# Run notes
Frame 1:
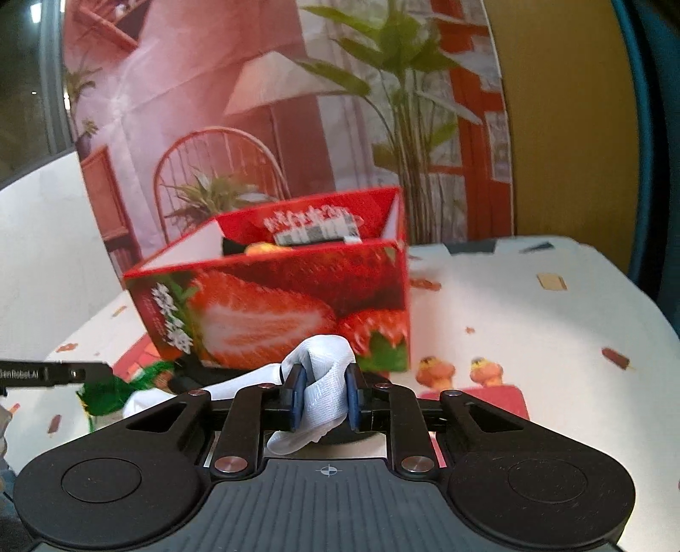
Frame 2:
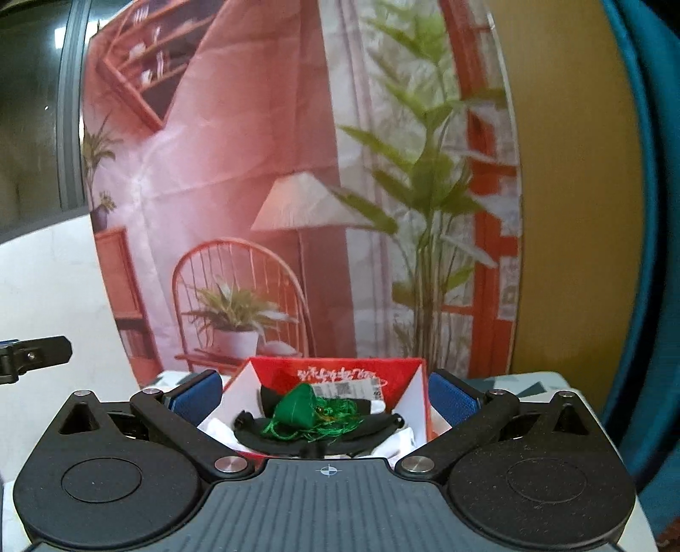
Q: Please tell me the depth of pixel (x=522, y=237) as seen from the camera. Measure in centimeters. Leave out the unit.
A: 64.0
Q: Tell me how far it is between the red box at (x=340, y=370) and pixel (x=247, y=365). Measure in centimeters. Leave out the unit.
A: 17.5
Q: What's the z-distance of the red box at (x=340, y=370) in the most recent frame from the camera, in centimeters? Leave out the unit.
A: 54.8
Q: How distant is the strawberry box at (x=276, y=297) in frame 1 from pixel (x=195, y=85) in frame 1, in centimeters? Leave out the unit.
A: 72.6
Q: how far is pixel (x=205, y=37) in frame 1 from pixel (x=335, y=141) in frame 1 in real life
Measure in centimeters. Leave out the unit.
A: 46.7
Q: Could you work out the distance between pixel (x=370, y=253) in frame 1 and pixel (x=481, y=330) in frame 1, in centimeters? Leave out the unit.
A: 17.5
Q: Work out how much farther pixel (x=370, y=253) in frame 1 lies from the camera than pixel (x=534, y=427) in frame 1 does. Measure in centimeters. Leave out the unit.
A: 18.3
